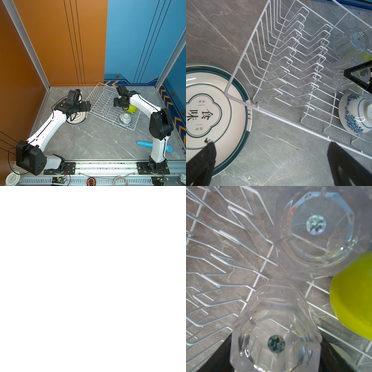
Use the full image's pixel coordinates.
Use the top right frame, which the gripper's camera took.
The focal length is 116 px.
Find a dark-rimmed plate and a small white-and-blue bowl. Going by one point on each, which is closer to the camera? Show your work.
Dark-rimmed plate: at (188, 119), depth ≈ 22.4 cm
Small white-and-blue bowl: at (356, 113), depth ≈ 31.2 cm
Comparison: 22.4 < 31.2
Closer to the camera: dark-rimmed plate
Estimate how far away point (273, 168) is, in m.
0.282
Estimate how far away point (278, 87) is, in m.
0.330
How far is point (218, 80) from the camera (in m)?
0.246
